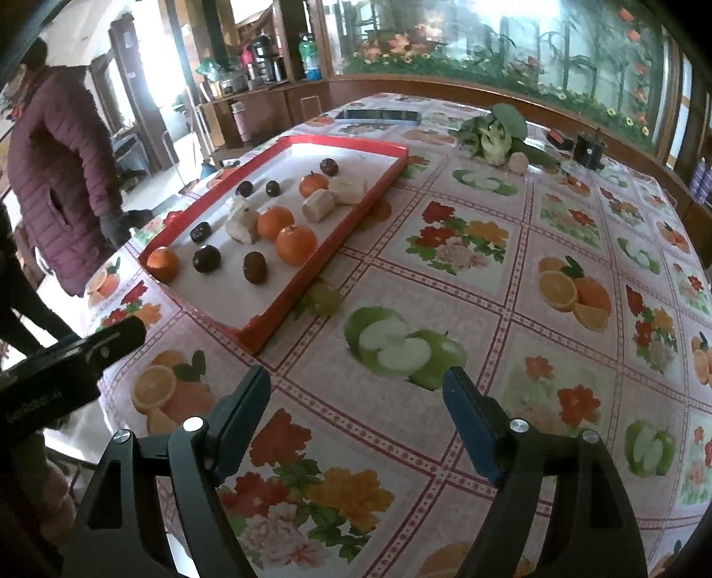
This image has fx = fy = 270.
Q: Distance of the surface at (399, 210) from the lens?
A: Depth: 26.6cm.
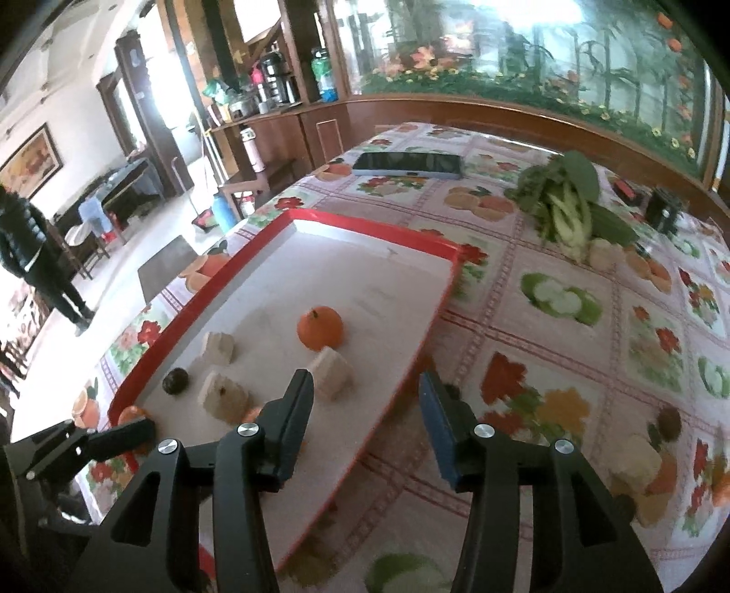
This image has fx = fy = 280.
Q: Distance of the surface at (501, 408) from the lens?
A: Depth: 15.9cm.
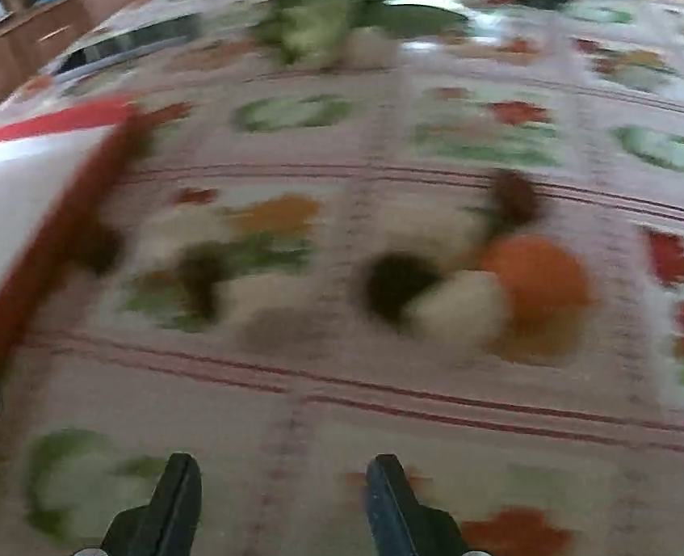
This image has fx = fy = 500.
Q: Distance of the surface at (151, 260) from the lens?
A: Depth: 23.1cm.
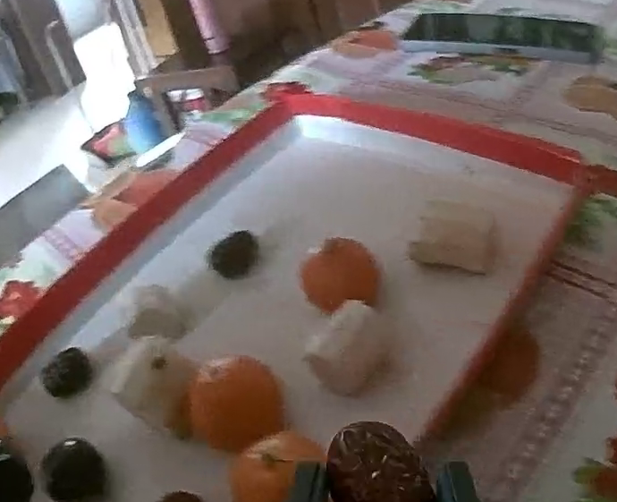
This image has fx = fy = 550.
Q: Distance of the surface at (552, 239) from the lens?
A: Depth: 20.1cm.
